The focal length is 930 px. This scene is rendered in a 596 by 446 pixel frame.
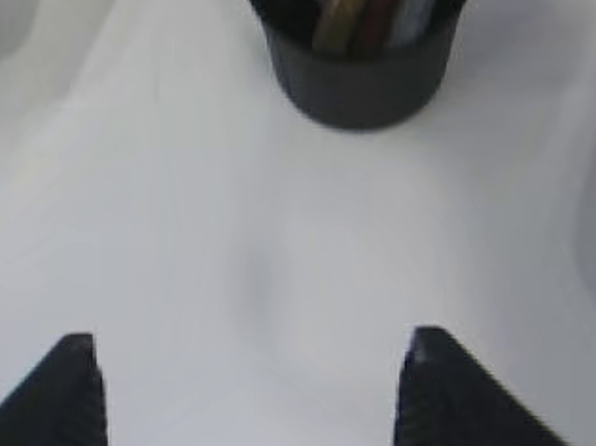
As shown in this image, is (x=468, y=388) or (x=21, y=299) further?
(x=21, y=299)

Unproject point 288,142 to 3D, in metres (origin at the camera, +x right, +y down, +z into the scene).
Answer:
(-0.004, -0.037, 0.420)

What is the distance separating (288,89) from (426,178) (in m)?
0.073

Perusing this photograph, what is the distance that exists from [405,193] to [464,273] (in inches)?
1.67

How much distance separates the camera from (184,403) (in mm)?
403

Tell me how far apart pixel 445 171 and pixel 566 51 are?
0.077 meters

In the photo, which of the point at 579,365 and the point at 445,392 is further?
the point at 579,365

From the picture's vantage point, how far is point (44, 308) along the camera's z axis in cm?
41.5

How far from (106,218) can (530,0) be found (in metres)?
0.217

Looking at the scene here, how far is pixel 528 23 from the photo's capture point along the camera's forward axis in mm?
421

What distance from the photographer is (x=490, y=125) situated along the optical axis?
16.28 inches

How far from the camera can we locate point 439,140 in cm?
41.4

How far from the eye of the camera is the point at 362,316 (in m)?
0.403

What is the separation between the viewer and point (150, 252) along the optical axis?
16.38 inches

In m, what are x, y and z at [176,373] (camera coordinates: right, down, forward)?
(-0.053, 0.065, 0.405)

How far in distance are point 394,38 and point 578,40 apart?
11.0 centimetres

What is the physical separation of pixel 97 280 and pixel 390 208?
0.135 metres

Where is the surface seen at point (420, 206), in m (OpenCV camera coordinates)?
(0.054, -0.007, 0.410)

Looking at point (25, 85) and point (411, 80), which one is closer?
point (411, 80)

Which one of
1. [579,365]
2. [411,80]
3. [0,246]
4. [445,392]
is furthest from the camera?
[0,246]

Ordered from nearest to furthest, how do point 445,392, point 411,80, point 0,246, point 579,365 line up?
point 445,392
point 411,80
point 579,365
point 0,246

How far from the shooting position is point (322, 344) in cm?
40.2

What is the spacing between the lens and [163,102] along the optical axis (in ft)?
1.405
